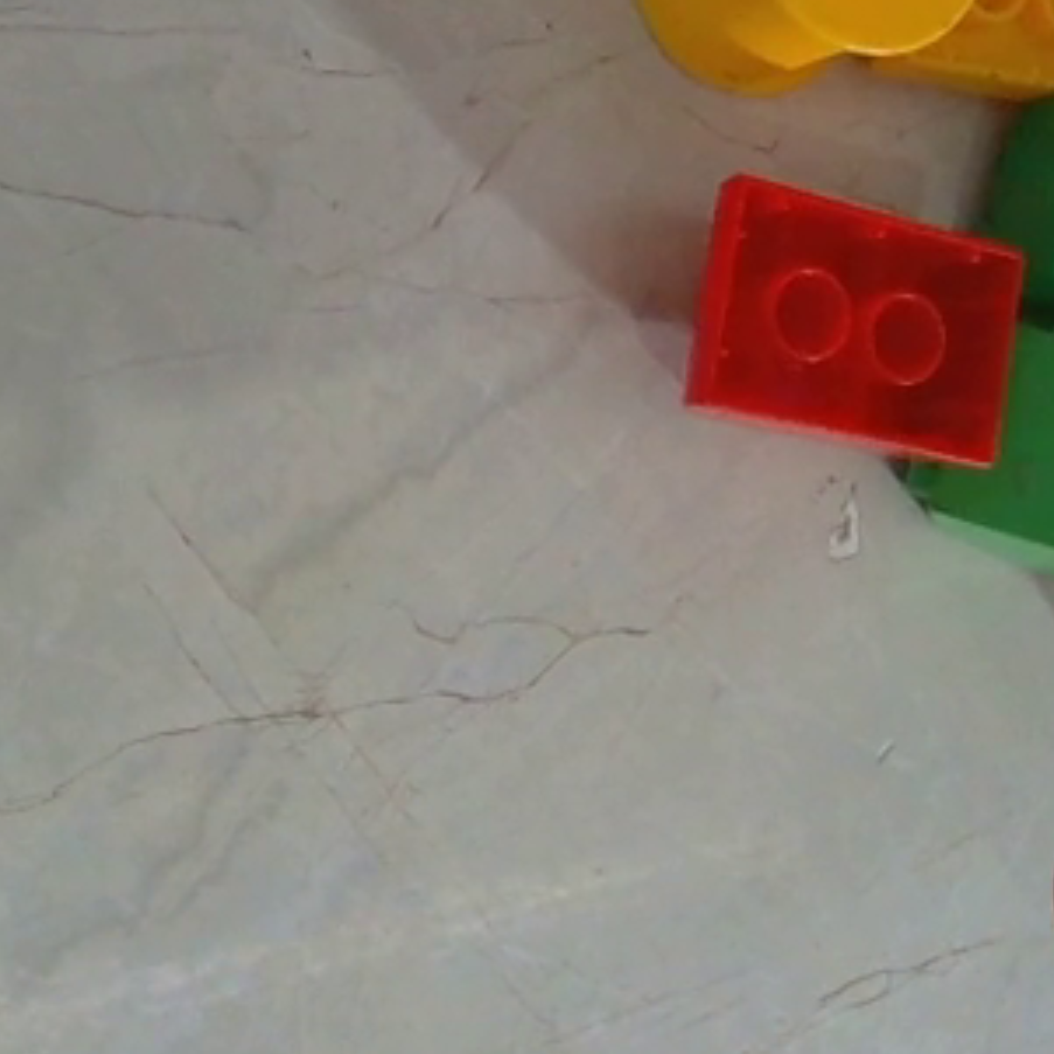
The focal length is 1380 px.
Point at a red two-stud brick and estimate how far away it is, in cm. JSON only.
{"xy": [856, 316], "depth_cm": 19.2}
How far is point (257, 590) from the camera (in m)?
0.187
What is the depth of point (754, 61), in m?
0.196
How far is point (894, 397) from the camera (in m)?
0.193
